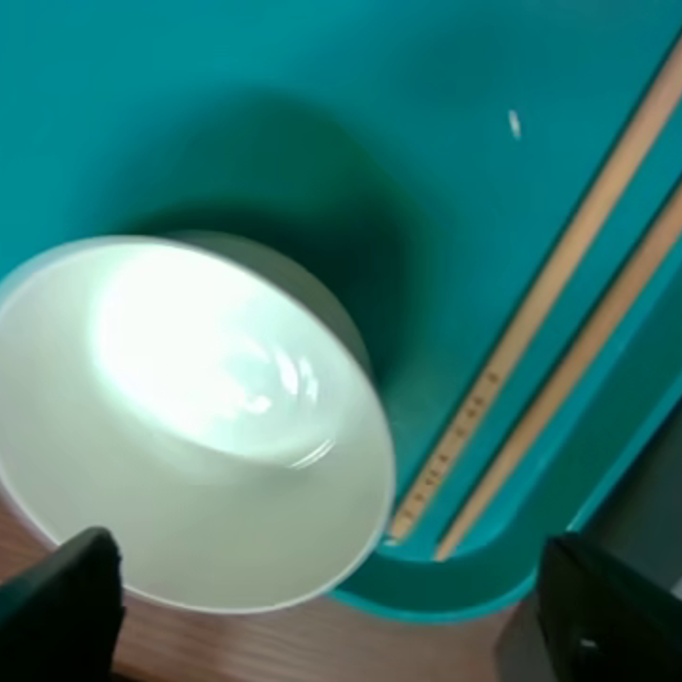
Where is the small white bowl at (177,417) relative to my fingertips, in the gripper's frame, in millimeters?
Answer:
Move the gripper 54 millimeters to the left, 43 millimeters down and 110 millimeters forward.
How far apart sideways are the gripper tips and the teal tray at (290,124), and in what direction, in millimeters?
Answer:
That's 12 millimeters to the left.
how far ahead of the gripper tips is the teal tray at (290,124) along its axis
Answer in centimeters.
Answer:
I'd say 11.0 centimeters.
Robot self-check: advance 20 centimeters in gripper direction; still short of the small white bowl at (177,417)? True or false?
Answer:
false
